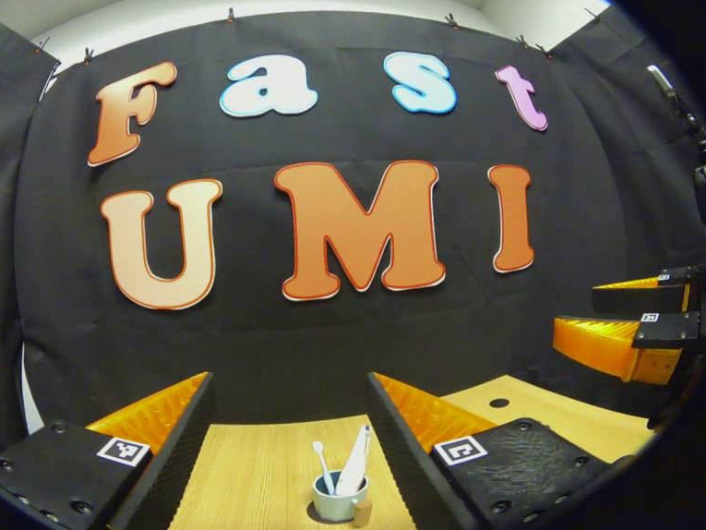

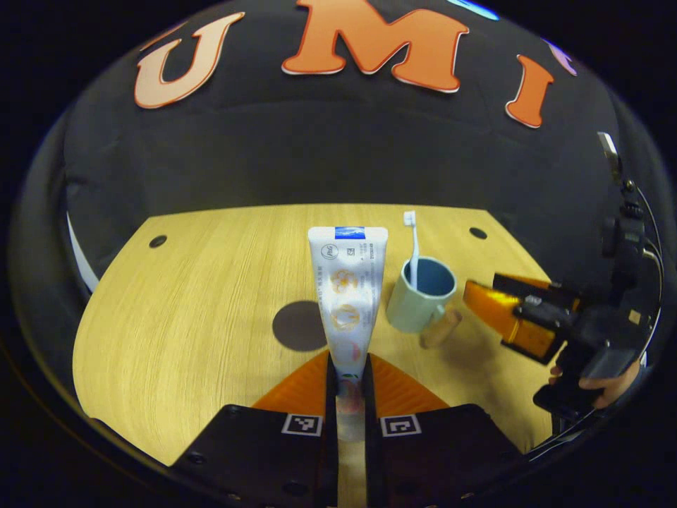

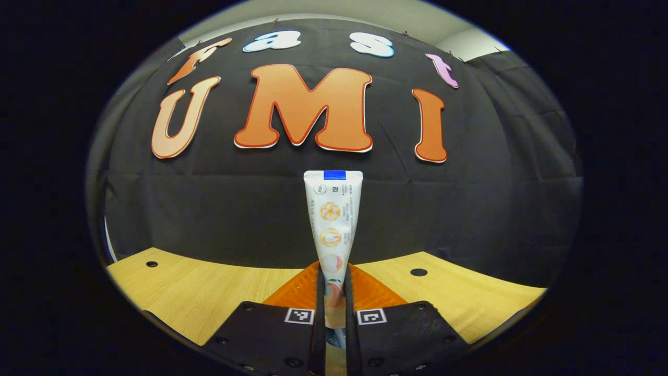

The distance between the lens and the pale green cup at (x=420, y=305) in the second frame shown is 23.0 centimeters.
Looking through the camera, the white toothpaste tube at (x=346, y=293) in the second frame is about 9.6 centimeters away.
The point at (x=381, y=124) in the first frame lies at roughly 50.6 centimeters from the camera.
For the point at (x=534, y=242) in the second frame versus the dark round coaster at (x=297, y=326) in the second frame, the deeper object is the point at (x=534, y=242) in the second frame.
